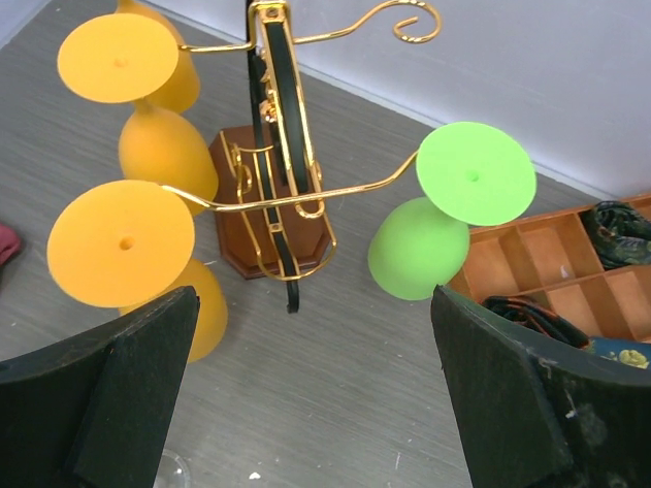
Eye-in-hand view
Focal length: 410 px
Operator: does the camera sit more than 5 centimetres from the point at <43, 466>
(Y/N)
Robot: Y.
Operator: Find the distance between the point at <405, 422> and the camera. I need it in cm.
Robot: 45.1 centimetres.
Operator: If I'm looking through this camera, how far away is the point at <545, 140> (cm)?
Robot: 57.5 centimetres.
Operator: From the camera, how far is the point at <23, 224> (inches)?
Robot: 19.1 inches.
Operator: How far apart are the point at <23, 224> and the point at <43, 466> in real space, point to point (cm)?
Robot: 52.9 centimetres.
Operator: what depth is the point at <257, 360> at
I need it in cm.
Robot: 45.8 centimetres.
